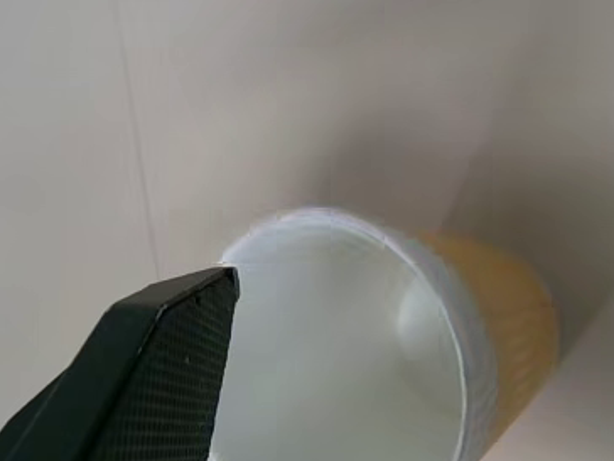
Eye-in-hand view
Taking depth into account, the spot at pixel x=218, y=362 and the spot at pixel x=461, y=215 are 130 millimeters apart.
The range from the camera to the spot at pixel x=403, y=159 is 221 millimeters.
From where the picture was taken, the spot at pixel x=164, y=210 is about 296 millimeters away.
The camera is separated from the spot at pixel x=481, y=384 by 123 millimeters.
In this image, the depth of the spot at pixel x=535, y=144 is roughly 193 millimeters.
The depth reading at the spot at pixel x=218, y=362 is 97 millimeters.
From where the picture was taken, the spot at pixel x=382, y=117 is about 225 millimeters away.
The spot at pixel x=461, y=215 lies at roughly 209 millimeters from the camera.
